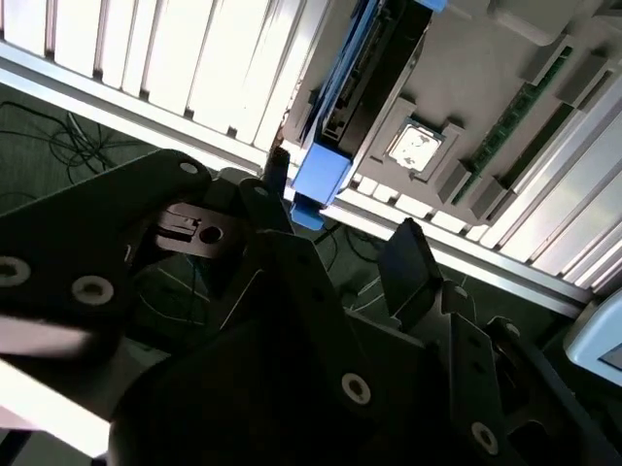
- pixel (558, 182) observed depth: 34.3 cm.
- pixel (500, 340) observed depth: 11.2 cm.
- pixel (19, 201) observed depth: 137.2 cm.
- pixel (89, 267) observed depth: 6.5 cm.
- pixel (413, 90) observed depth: 30.1 cm.
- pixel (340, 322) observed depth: 7.7 cm.
